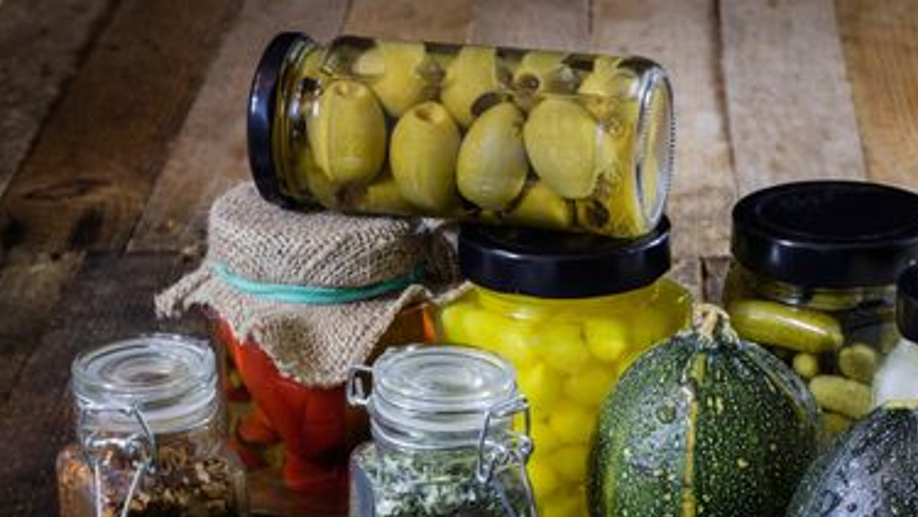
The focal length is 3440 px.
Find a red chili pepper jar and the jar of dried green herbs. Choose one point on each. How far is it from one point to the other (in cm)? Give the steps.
Red chili pepper jar: at (304, 336), depth ~ 116.1 cm
Jar of dried green herbs: at (446, 481), depth ~ 109.3 cm
Gap across the image ~ 6.9 cm
Depth gap = 116.1 - 109.3 = 6.8 cm
Distance = sqrt(gap across the image**2 + depth gap**2) = sqrt(6.9**2 + 6.8**2) = 9.7 cm
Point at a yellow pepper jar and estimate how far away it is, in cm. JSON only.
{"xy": [564, 336], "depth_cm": 115.3}
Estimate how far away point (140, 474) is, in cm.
110.3
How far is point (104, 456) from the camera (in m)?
1.113
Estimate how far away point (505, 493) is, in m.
1.104
